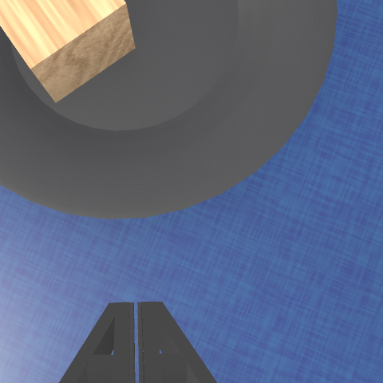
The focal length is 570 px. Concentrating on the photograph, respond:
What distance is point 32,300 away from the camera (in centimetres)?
23.2

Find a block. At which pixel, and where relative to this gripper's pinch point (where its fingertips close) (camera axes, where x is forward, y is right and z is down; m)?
(65,37), offset (0.092, -0.034, -0.078)

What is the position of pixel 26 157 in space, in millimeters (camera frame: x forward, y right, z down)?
(228, -67, -14)

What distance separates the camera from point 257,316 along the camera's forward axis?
232mm

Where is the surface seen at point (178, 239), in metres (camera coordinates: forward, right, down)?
(0.236, -0.005, 0.020)

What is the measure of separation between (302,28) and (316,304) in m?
0.111

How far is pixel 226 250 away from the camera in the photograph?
23.6cm

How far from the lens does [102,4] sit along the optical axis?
20.1cm

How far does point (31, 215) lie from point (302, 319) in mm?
119

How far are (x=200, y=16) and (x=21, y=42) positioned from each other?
8.2cm

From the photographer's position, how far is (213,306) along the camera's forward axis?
23.3 cm

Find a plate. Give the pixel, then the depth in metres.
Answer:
(137, 111), 0.239 metres

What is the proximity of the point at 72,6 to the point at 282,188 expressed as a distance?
110mm

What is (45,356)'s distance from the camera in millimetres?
229

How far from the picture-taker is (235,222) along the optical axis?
9.35 inches

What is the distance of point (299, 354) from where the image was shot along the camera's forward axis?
0.757 feet
